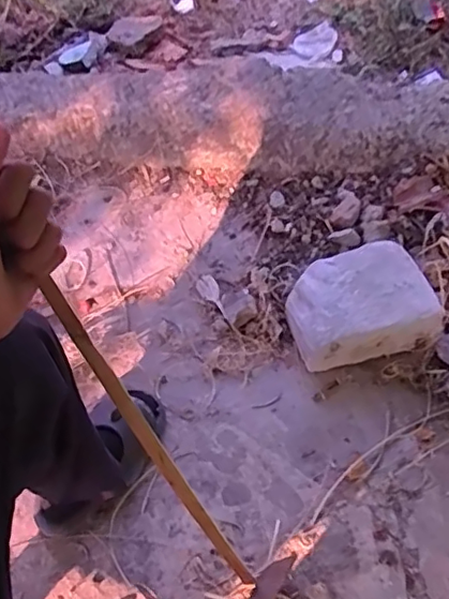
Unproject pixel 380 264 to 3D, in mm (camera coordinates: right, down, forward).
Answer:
(271, -51, 1148)

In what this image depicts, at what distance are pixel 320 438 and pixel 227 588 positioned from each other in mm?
309

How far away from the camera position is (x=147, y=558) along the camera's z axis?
0.869m

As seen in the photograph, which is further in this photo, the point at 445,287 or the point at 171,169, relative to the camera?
the point at 171,169

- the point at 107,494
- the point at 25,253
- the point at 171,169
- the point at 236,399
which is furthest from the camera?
the point at 171,169

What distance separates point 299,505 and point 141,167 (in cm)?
82.5

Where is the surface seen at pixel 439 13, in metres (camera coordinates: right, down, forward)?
(0.740, -0.987, 2.477)

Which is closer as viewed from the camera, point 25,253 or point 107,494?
point 25,253

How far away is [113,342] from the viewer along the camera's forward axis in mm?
1093

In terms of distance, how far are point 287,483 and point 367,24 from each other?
1.966m

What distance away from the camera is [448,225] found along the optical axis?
127.8cm

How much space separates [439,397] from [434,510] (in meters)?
0.212

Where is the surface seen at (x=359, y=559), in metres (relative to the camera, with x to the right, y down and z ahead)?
(0.206, 0.408, 0.907)

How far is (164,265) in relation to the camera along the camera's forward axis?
124.3cm

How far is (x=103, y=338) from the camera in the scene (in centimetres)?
108.9

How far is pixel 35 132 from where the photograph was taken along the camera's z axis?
1371 mm

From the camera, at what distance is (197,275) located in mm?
1230

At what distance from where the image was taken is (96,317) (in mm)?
1151

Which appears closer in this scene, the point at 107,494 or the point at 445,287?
the point at 107,494

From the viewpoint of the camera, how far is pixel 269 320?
116.1 centimetres

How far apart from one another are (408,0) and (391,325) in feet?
5.794

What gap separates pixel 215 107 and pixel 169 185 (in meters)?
0.197

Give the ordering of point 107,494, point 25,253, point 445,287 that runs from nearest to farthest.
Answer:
1. point 25,253
2. point 107,494
3. point 445,287
